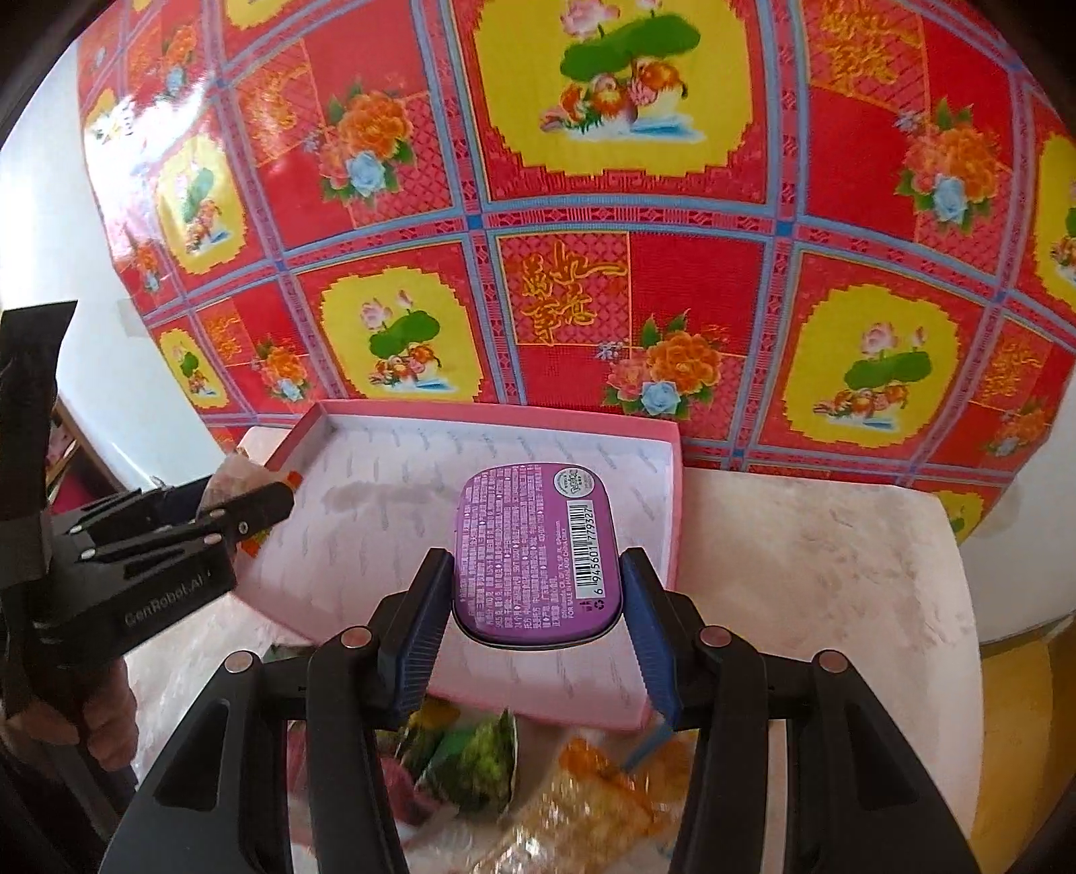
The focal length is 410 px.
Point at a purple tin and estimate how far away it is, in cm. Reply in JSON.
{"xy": [532, 550], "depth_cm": 11.3}
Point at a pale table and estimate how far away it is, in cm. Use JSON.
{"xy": [828, 571], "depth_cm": 18.4}
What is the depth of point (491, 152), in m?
0.15
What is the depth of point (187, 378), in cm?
33.7
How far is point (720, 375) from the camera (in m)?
0.21
